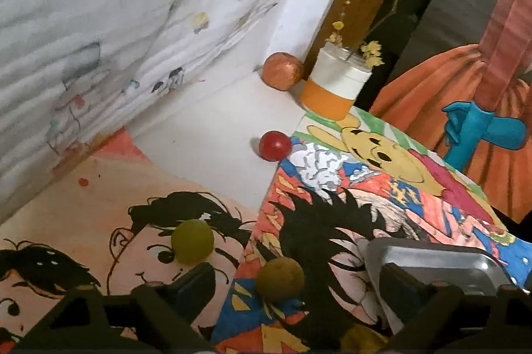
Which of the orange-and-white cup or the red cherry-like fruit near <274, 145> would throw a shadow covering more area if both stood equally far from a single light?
The orange-and-white cup.
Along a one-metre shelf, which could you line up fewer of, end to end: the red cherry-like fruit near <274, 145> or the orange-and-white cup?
The orange-and-white cup.
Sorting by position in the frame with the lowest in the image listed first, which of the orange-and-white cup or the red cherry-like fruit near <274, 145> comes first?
The red cherry-like fruit.
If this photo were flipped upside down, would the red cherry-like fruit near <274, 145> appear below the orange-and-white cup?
No.
